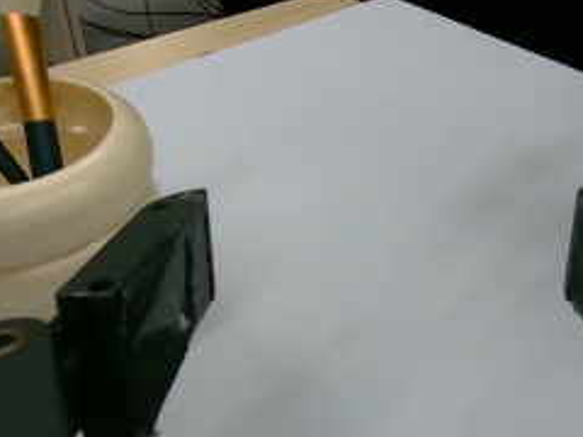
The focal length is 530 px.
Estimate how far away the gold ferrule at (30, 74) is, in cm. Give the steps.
Actual span ≈ 4.5 cm
Opposite edges: (18, 13), (39, 120)
Span in pixels = √((39 - 18)² + (120 - 13)²) = 109 px
Distance = focal length × actual span / span in pixels = 530 × 4.5 / 109 = 21.9 cm
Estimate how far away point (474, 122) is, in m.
0.431
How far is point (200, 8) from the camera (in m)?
2.015
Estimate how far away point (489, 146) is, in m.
0.406
